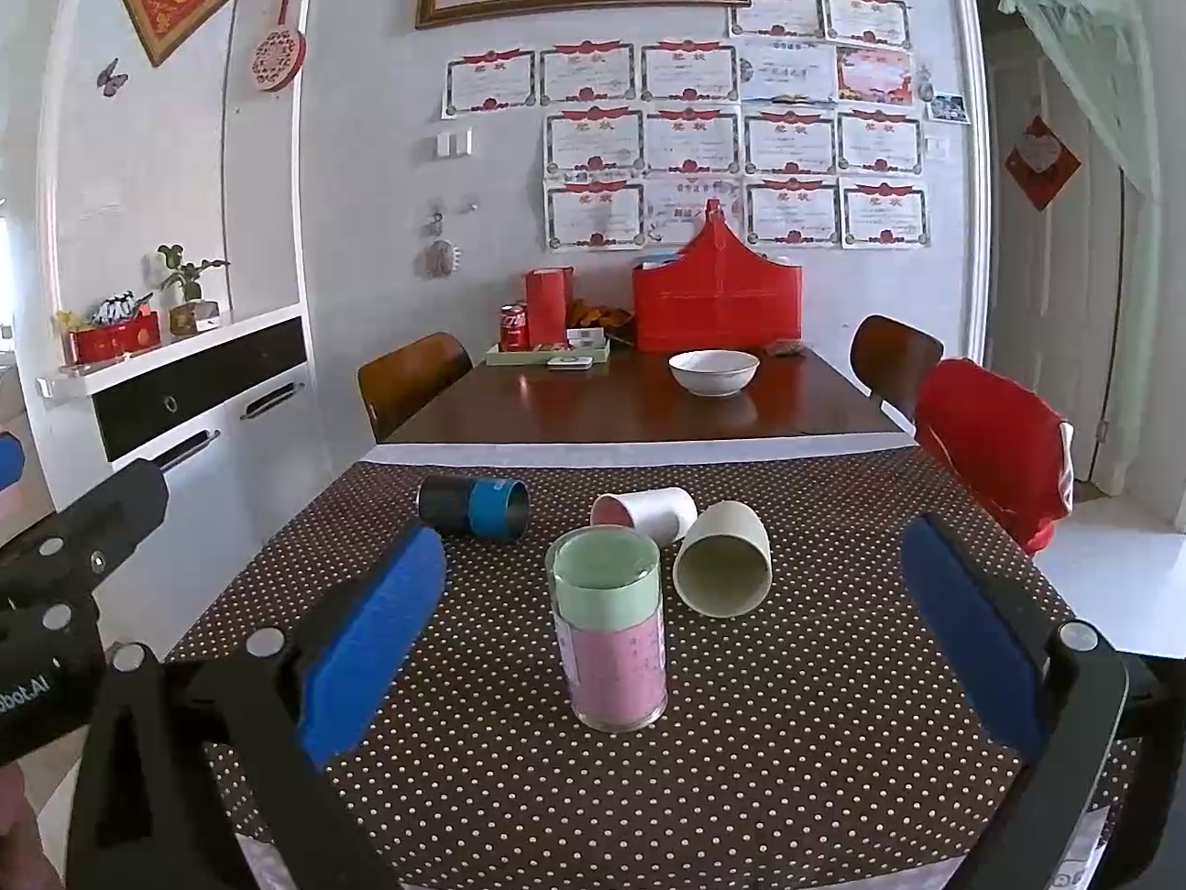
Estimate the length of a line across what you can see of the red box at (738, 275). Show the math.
Physical size ≈ 43.0 cm
Edges: (633, 279), (802, 273)
Size in the image = √((802 − 633)² + (279 − 273)²) = 169 px
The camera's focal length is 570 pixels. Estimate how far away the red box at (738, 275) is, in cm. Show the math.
Distance = focal length × physical size ÷ size in the image = 570 × 43.0 ÷ 169 = 145.0 cm
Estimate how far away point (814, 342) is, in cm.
166.4
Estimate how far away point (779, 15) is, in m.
1.43
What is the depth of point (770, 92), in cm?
148.8
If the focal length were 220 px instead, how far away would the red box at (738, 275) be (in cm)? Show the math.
Distance = focal length × physical size ÷ size in the image = 220 × 43.0 ÷ 169 = 56.0 cm
